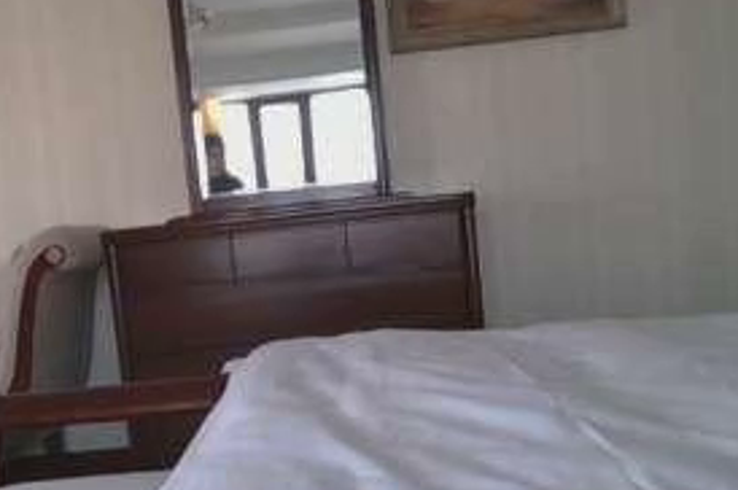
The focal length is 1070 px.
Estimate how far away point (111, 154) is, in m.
3.793
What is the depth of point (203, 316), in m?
3.369
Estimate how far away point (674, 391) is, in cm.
110.4
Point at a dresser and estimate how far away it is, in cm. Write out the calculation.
Pixel: (211, 286)
Edges: (118, 306), (475, 254)
Size in the image = √((475 − 118)² + (306 − 254)²) = 361 px
Physical size ≈ 113.4 cm
Distance = focal length × physical size / size in the image = 1070 × 113.4 / 361 = 336.1 cm
